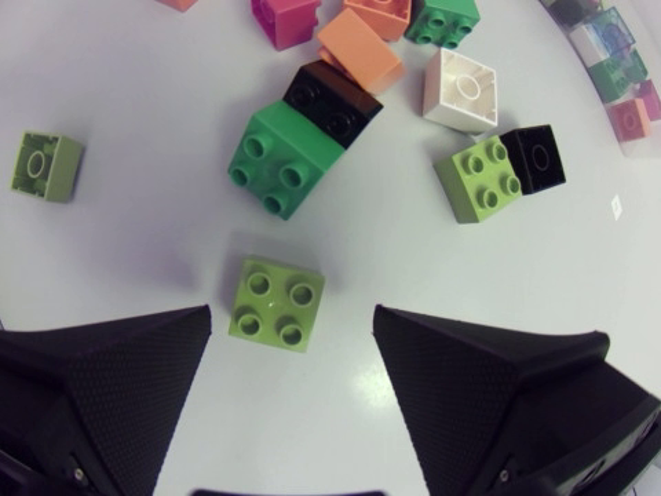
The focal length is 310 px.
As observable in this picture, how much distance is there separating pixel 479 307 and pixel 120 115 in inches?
8.16

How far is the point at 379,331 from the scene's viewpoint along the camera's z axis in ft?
0.342

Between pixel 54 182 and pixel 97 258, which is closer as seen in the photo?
pixel 54 182

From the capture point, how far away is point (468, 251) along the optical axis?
146mm

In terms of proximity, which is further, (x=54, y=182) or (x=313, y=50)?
(x=313, y=50)

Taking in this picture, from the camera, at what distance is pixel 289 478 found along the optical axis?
14.0cm

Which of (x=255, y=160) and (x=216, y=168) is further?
(x=216, y=168)

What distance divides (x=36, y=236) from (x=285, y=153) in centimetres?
14.7

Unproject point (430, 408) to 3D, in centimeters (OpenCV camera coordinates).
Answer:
(2.7, 4.2, 7.2)

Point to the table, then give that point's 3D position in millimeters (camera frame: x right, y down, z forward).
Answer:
(117, 262), at (-99, 8, 123)

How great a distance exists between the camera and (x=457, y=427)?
6.0 centimetres

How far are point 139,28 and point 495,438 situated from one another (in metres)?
0.219

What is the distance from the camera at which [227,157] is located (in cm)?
12.8

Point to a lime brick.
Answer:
(278,303)

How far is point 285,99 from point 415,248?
0.086 meters

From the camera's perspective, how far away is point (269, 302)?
11.5 centimetres

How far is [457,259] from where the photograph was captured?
145mm

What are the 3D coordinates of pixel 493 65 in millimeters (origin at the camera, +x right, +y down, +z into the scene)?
(101, -106, 145)

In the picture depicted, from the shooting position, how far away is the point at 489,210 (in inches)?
4.83
